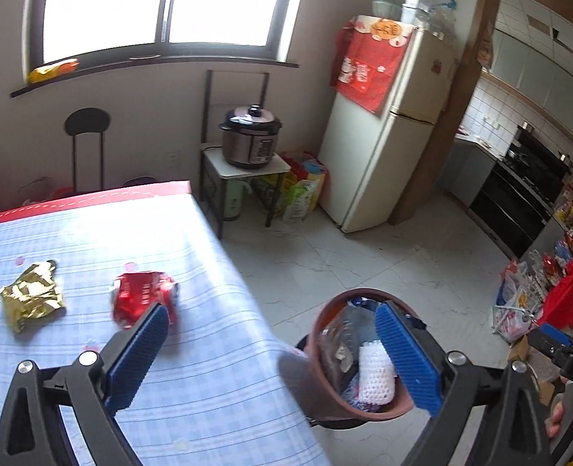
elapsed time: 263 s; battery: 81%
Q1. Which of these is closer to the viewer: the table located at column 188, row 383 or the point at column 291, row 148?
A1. the table located at column 188, row 383

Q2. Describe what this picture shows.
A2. Two grippers with blue inner pads reach into a room with a cloth-covered table holding a red item and a gold item, a bin of trash on the floor, a pot on a small stand and a white fridge with a red cover.

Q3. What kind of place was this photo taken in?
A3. A home dining and kitchen area

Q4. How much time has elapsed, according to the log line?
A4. The elapsed time is 263 s.

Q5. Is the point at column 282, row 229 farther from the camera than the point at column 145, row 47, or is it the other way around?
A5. the point at column 282, row 229

